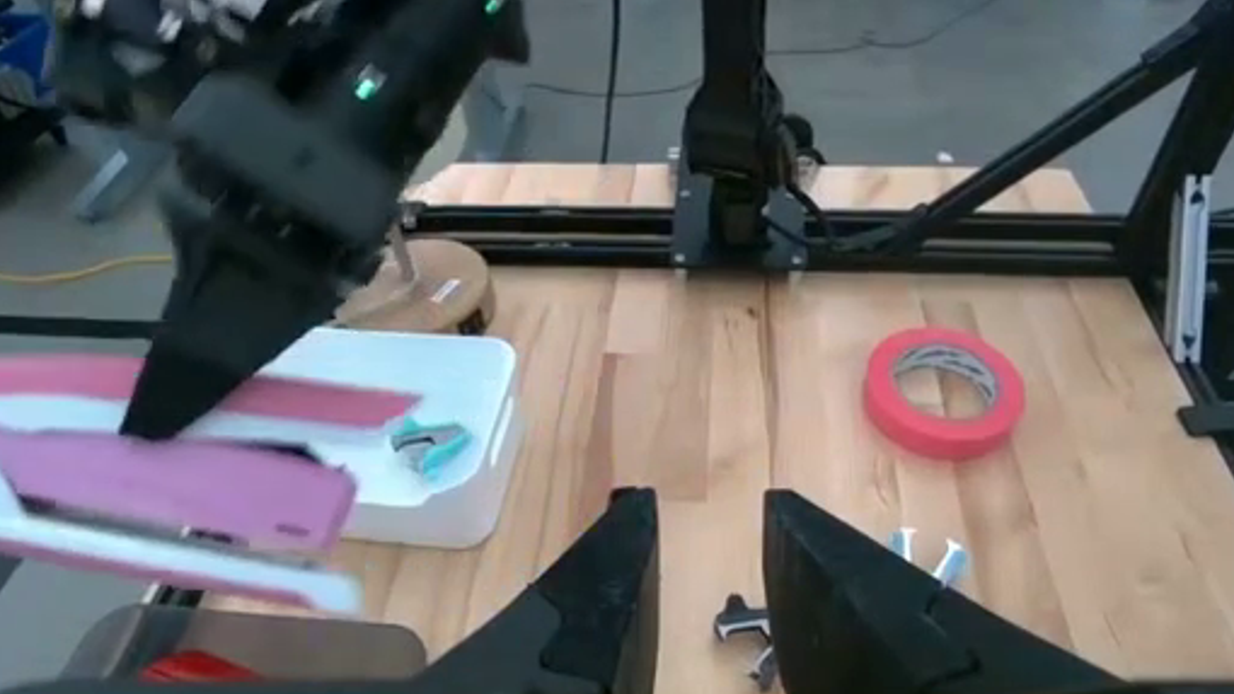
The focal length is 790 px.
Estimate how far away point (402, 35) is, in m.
0.27
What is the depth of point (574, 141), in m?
2.58
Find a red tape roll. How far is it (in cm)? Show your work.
Pixel: (918, 349)
Edges: (868, 375), (1020, 413)
Apparent span = √((1020 - 868)² + (413 - 375)²) = 157 px
Physical span ≈ 11.5 cm
Distance from the camera = focal length × physical span / apparent span = 790 × 11.5 / 157 = 57.9 cm
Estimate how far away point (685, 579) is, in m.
0.53
